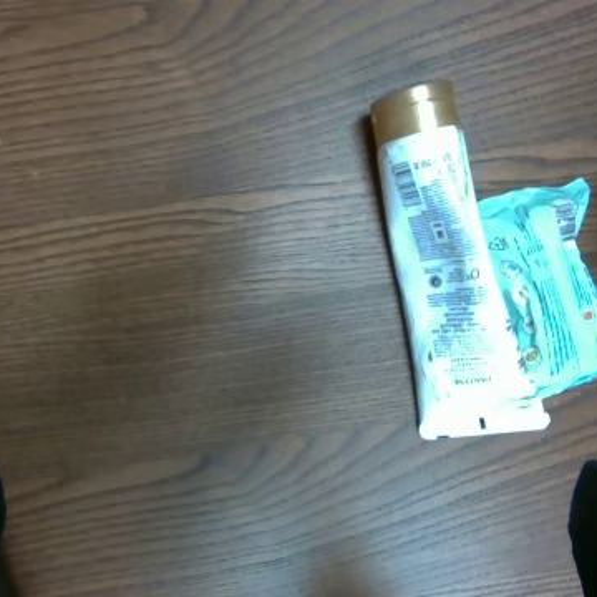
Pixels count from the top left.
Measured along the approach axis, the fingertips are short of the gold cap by 24.0 cm.
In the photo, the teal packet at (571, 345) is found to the right of the gripper.
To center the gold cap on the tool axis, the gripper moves 7.5 cm right and 3.6 cm up.
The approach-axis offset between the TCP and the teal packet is 20.5 cm.
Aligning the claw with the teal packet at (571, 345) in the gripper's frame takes 17.6 cm right and 9.3 cm down.
